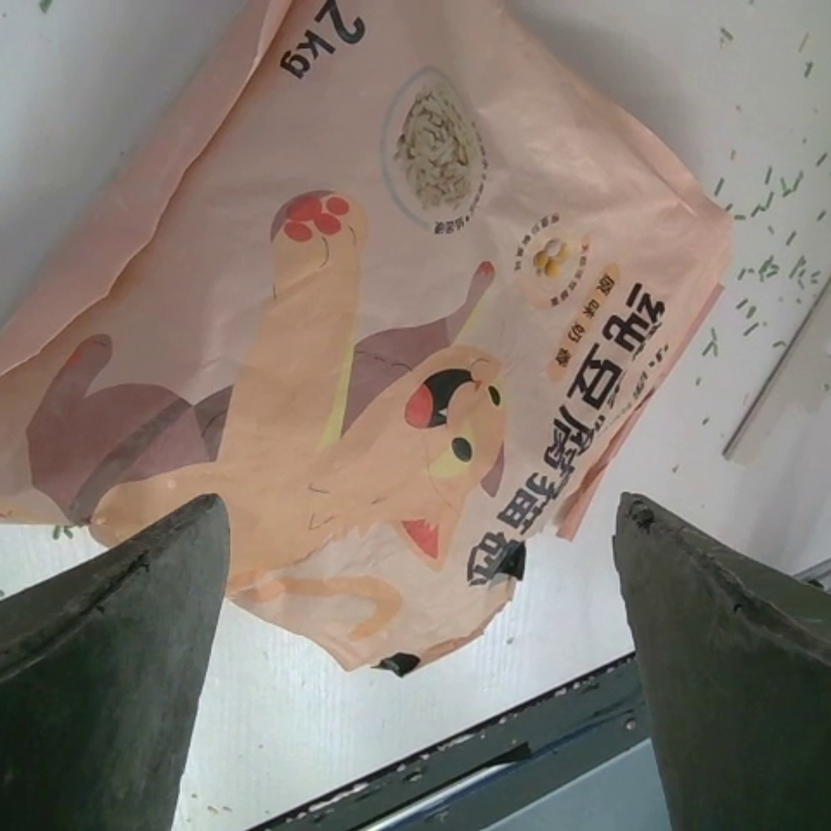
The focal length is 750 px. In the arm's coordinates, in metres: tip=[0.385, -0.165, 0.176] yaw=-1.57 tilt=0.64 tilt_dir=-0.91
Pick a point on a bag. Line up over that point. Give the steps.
Bag: pixel (355, 321)
Where the gripper would land: (247, 335)
Error right in the picture ≈ 0.034 m
Error up in the picture ≈ -0.001 m
Picture right, in the arm's axes = (cos(yaw), sin(yaw)) = (cos(-1.57), sin(-1.57)) = (0.001, -1.000)
Picture up, in the arm's axes = (-sin(yaw), cos(yaw)) = (1.000, 0.001)
Move = error right × picture right + error up × picture up = 0.034 × (0.001, -1.000) + (-0.001) × (1.000, 0.001) = (-0.001, -0.034) m
New position = tip + move = (0.385, -0.165) + (-0.001, -0.034) = (0.384, -0.199) m
Distance to move = √((-0.001)² + (-0.034)²) = 0.034 m
Already lined up (within 0.02 m)? 0.034 ≥ 0.02, so no
